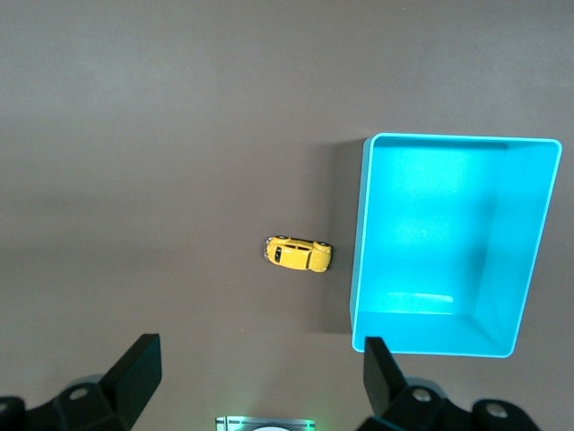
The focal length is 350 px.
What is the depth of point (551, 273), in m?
0.581
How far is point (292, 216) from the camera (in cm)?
56.8
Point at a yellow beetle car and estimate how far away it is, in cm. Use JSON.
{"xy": [293, 253], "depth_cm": 54.9}
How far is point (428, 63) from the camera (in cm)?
49.9
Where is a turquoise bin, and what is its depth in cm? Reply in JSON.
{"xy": [453, 206], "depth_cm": 55.6}
